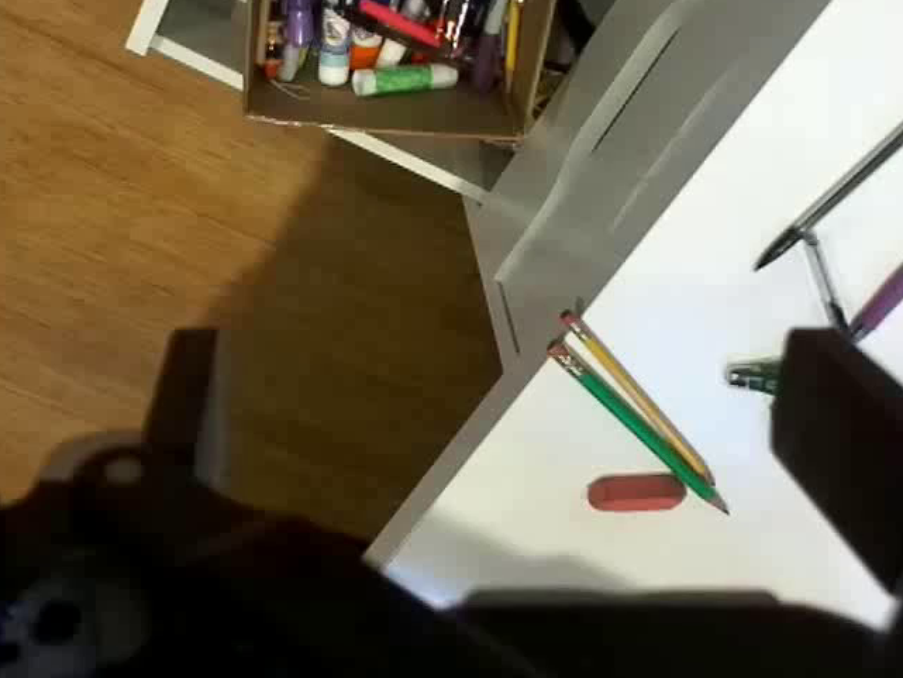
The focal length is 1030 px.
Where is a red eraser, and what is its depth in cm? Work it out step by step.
Pixel: (633, 492)
Opposite edges: (587, 494), (684, 490)
Apparent size = √((684 − 587)² + (494 − 490)²) = 97 px
Real size ≈ 5.9 cm
Depth = focal length × real size ÷ apparent size = 1030 × 5.9 ÷ 97 = 62.6 cm
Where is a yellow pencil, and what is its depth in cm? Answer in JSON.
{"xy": [571, 319], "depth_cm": 57.6}
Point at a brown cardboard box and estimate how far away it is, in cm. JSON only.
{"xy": [458, 112], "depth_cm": 75.8}
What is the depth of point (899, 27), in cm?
49.4
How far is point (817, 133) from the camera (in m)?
0.523
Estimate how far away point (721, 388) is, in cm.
60.7
